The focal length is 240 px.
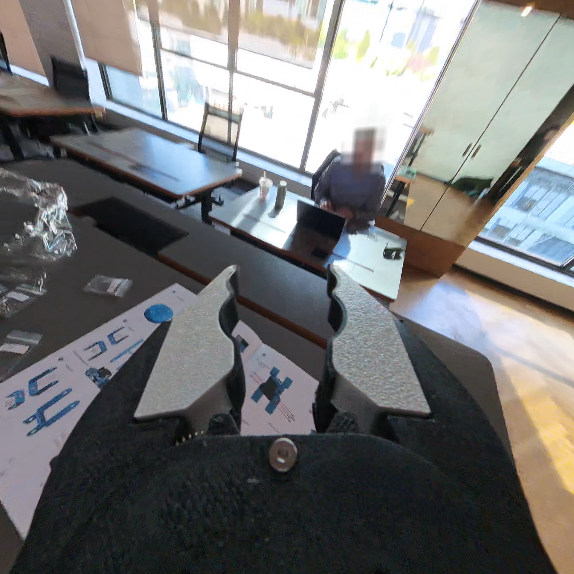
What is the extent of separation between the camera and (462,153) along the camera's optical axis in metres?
2.08

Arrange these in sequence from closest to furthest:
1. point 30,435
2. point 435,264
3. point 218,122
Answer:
point 30,435, point 218,122, point 435,264

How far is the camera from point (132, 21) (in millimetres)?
3139

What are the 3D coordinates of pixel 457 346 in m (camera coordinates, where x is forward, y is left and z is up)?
(0.479, -0.340, -0.119)

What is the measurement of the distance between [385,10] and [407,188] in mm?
1635

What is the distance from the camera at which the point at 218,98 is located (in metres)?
3.37

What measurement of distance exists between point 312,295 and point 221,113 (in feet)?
8.63

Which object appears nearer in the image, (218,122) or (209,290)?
(209,290)

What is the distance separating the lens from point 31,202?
533 millimetres

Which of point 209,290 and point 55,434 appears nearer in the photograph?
point 209,290

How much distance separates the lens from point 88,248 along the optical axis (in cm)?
47.1

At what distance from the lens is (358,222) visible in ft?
6.04

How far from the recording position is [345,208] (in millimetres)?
1942

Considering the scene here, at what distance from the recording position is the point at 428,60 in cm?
232.8

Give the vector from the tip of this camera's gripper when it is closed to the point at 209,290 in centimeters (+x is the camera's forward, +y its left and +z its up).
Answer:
(-4.4, 3.4, -1.5)

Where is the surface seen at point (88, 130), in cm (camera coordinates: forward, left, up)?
(247.4, 203.5, 160.8)

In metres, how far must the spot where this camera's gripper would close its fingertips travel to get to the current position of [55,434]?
0.31

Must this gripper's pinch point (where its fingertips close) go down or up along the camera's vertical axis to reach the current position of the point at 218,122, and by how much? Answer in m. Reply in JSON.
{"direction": "up", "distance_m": 1.631}

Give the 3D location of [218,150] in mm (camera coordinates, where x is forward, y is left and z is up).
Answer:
(2459, 697, 1393)

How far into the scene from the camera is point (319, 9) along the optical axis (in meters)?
2.43

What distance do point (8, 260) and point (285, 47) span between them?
3555 mm

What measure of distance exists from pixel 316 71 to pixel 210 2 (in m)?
1.47

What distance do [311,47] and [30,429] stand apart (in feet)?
12.06

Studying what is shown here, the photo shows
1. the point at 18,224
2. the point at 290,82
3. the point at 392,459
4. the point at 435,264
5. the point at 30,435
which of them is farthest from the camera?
the point at 290,82

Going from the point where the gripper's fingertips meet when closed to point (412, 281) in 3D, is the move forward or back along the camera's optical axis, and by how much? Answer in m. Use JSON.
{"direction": "forward", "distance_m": 2.449}

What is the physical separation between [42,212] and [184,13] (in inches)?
158.95

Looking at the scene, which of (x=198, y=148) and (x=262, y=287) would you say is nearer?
(x=262, y=287)
